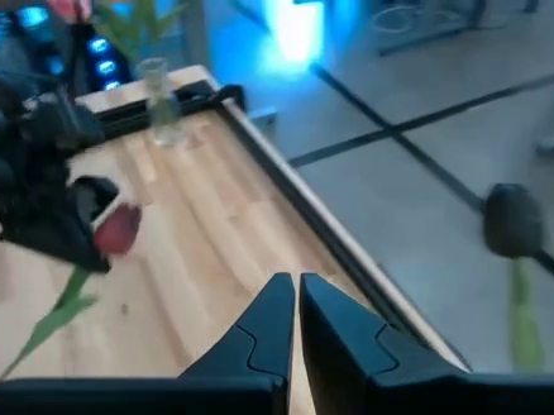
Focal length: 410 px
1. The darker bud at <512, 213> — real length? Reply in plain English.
Based on the photo, the length of the darker bud at <512, 213> is estimated at 4.2 centimetres.
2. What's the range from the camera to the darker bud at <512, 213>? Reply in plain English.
The z-distance from the camera to the darker bud at <512, 213> is 22.8 centimetres.
